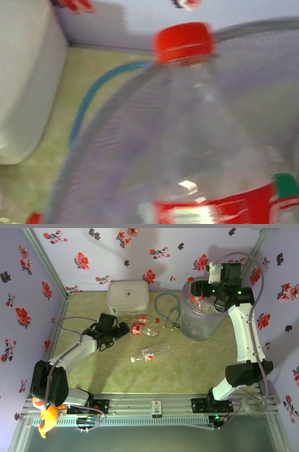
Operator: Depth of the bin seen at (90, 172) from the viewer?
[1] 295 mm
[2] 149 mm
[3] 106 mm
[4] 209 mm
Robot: 4
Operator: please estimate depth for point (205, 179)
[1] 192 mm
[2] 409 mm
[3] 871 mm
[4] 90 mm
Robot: 1
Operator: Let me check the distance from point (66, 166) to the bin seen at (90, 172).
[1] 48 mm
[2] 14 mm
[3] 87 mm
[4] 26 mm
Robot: 2
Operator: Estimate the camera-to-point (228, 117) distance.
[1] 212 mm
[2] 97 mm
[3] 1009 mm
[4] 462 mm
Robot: 1
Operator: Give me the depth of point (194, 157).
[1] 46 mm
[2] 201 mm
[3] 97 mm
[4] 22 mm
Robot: 2
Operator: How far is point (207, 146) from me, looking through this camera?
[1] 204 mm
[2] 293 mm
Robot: 1
